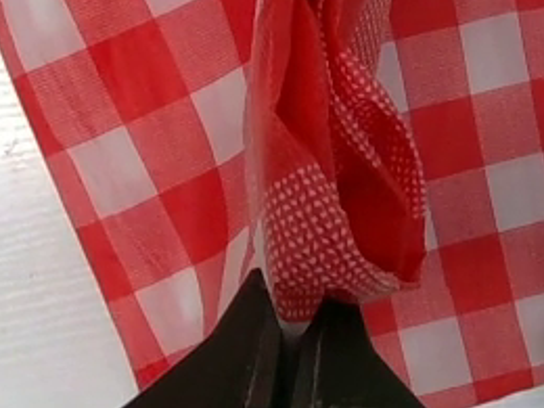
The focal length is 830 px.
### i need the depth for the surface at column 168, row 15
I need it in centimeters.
33.5 cm.

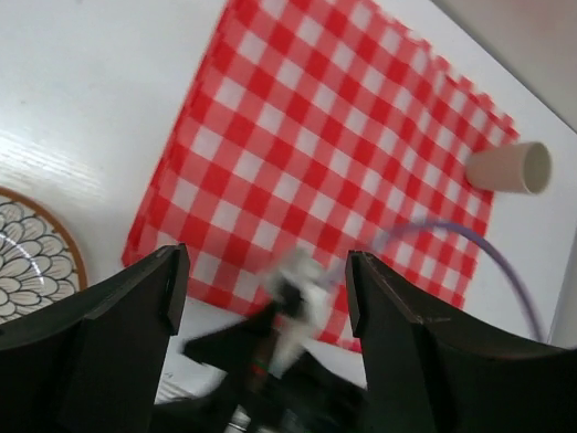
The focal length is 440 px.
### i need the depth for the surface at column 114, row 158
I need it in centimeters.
44.3 cm.

